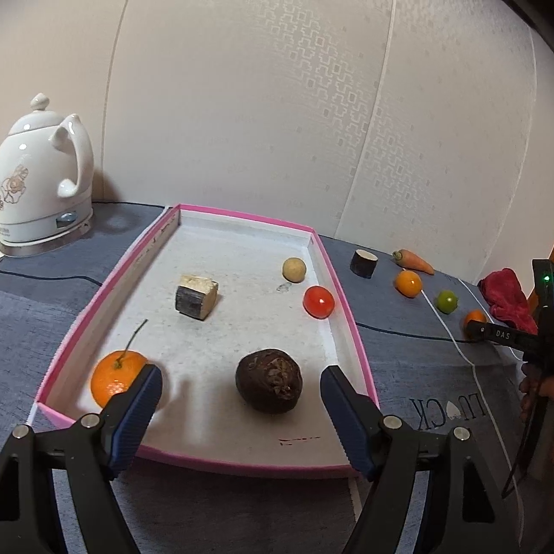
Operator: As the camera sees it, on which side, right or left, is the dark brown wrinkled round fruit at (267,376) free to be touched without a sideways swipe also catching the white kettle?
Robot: right
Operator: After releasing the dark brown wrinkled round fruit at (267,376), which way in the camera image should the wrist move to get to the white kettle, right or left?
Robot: left
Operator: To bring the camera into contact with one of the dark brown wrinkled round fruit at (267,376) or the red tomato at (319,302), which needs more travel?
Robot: the red tomato
